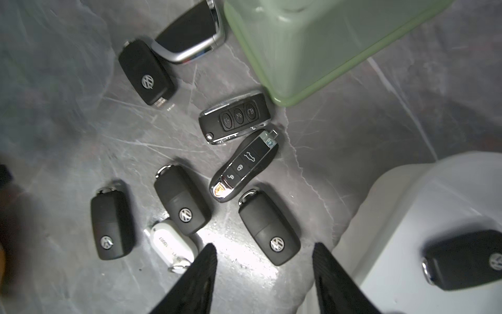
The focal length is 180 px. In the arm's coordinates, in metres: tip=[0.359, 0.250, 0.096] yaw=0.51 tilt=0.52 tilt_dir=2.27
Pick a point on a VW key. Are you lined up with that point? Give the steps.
VW key: pixel (269, 231)
Spot straight below the gripper: (266, 215)
Error right in the image ≈ 0.003 m
Error up in the image ≈ -0.013 m
Image right, in the arm's axes = (cos(yaw), sin(yaw)) = (cos(0.51), sin(0.51)) = (0.873, 0.488)
Image up, in the arm's axes = (-sin(yaw), cos(yaw)) = (-0.488, 0.873)
Move = error right · image right + error up · image up = 0.003 · (0.873, 0.488) + (-0.013) · (-0.488, 0.873) = (0.009, -0.010) m
Goal = tip + move = (0.359, 0.250) + (0.009, -0.010) = (0.368, 0.240) m
Length of the move = √(0.009² + (-0.010)²) = 0.013 m
Lined up (within 0.02 m)? 0.013 < 0.02, so yes
